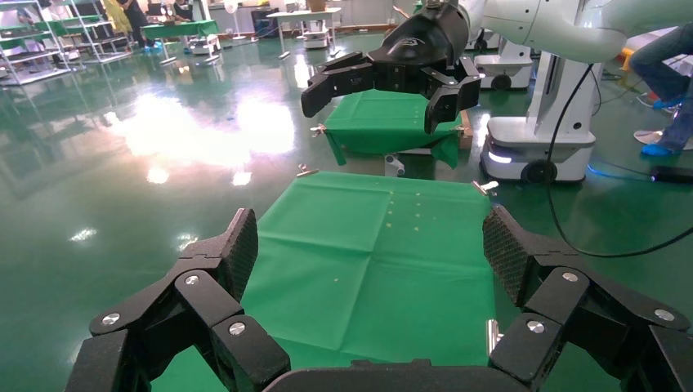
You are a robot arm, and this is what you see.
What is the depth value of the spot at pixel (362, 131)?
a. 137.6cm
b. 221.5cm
a.
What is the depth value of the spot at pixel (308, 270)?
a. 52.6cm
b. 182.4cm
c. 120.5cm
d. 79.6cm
d.
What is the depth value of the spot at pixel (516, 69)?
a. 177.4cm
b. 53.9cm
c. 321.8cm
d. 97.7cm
c.
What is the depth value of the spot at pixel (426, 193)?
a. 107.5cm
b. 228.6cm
a.
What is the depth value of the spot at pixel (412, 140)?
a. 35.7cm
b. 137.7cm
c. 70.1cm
b.
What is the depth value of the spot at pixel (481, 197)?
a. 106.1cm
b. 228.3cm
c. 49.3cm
a.
